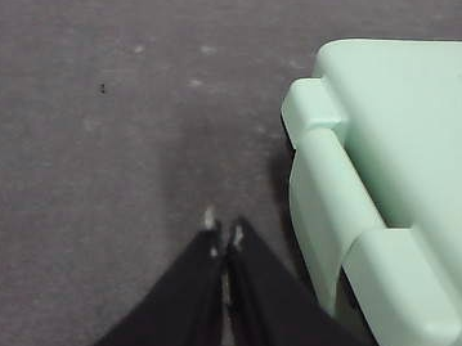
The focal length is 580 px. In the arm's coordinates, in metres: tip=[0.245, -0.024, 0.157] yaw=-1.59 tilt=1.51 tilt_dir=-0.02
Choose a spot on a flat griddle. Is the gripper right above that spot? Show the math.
Flat griddle: at (448, 175)
Where the gripper would land: below the image
Gap right in the image: about 0.091 m
Gap up in the image: about 0.103 m
Image right, in the arm's axes = (cos(yaw), sin(yaw)) = (cos(-1.59), sin(-1.59)) = (-0.019, -1.000)
Image up, in the arm's axes = (-sin(yaw), cos(yaw)) = (1.000, -0.019)
Move = gap right * image right + gap up * image up = 0.091 * (-0.019, -1.000) + 0.103 * (1.000, -0.019) = (0.101, -0.093) m
Target = tip + move = (0.245, -0.024) + (0.101, -0.093) = (0.346, -0.117) m
Length of the move = sqrt(0.101^2 + (-0.093)^2) = 0.137 m
Lined up (within 0.02 m)? 0.137 >= 0.02, so no
